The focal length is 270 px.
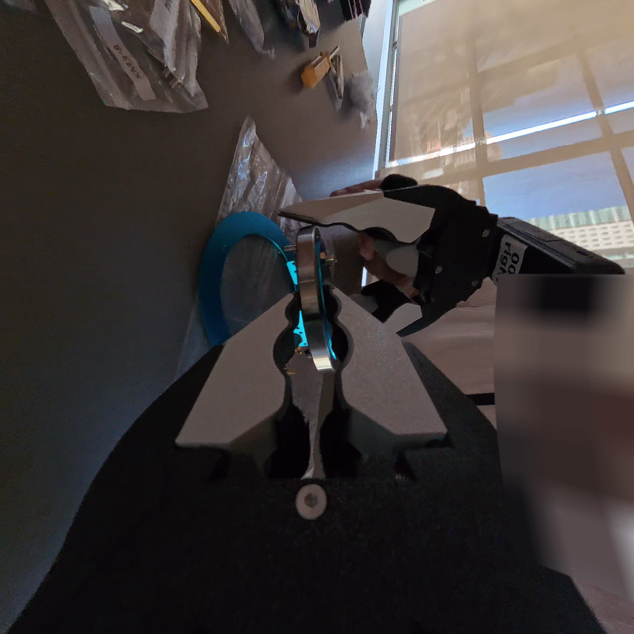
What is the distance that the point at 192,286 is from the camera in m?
0.143

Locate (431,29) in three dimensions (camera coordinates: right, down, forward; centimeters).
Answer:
(121.2, -305.8, 282.6)

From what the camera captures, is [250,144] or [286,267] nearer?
[250,144]

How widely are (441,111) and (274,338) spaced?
3.087 meters

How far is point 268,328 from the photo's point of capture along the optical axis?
103mm

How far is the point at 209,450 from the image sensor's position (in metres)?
0.062

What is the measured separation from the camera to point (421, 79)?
260.4 centimetres

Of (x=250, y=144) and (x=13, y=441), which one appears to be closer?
(x=13, y=441)

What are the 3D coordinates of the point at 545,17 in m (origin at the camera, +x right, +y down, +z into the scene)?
(1.909, -2.496, 2.220)

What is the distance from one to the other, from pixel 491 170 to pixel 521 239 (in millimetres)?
2392

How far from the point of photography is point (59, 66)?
94mm

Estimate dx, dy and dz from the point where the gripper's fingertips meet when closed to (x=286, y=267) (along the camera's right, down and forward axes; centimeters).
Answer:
(-2.7, -2.8, 7.6)

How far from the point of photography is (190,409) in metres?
0.071

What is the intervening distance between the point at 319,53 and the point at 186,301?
1.123 ft

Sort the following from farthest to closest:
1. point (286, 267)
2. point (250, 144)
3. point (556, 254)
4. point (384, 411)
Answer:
1. point (286, 267)
2. point (250, 144)
3. point (556, 254)
4. point (384, 411)

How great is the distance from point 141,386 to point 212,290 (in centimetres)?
6.0

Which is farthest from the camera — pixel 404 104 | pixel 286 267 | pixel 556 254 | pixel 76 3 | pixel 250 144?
pixel 404 104

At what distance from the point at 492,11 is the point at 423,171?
1.879m

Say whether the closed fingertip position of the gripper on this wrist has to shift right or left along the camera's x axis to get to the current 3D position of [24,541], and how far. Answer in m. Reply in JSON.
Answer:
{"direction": "left", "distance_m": 0.093}

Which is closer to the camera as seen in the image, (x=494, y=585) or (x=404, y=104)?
(x=494, y=585)

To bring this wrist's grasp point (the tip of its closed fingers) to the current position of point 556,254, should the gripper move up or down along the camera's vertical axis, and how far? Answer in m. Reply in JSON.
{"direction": "up", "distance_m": 0.020}

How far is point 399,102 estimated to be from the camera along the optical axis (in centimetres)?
261.3

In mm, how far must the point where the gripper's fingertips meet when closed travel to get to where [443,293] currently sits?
117

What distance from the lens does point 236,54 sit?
0.177 m

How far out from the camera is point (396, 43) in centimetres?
300.3

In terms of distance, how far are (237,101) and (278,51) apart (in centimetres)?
9.7

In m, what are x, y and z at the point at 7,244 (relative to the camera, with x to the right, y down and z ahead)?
(-0.096, -0.023, 0.083)
